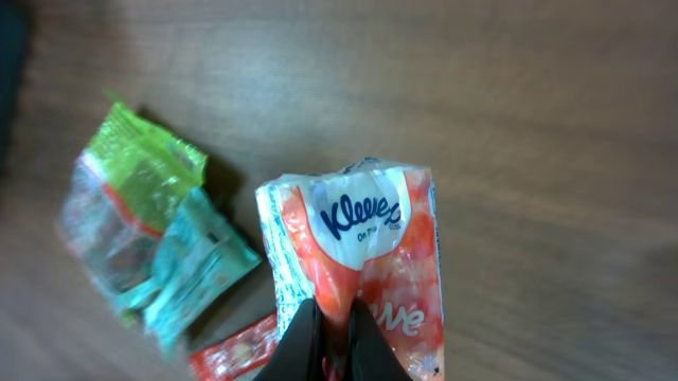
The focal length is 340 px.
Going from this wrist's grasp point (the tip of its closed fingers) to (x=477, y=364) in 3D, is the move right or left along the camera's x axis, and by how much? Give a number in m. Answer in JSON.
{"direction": "right", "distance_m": 0.086}

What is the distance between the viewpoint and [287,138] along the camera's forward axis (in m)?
0.270

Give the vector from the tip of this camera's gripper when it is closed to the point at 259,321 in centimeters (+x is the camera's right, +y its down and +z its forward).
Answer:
(-5.8, 6.5, 16.5)

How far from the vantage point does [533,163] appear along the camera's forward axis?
0.674ft

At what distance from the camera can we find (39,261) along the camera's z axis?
37.4 cm

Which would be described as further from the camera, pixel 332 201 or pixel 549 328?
pixel 549 328

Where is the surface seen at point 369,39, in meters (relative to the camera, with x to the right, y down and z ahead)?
(0.025, -0.110, 0.251)

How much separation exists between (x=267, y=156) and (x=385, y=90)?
0.104m

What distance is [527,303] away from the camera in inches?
7.89

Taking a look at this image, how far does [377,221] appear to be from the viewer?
90mm

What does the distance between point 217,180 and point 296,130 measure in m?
0.083

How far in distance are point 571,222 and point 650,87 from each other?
3.34 inches

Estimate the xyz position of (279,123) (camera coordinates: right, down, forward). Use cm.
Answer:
(-4.5, -5.3, 27.3)

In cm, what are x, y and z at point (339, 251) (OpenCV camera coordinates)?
(0.1, 1.5, 8.4)

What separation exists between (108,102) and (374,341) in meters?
0.394

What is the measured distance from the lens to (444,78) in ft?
0.750

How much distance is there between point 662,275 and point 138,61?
44.0 centimetres

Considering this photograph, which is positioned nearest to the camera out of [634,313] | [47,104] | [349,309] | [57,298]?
[349,309]

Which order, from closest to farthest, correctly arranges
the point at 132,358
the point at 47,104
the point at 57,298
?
the point at 132,358, the point at 57,298, the point at 47,104

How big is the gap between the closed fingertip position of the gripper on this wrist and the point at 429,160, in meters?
0.157

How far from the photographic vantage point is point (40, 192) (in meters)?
0.383

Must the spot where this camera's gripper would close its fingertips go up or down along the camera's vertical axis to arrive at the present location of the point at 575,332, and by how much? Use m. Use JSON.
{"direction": "down", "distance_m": 0.045}

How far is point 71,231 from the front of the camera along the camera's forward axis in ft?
1.033

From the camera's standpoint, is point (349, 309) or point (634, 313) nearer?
point (349, 309)

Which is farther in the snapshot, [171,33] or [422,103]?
[171,33]

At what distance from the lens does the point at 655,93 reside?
18.6cm

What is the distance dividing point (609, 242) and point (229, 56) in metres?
0.305
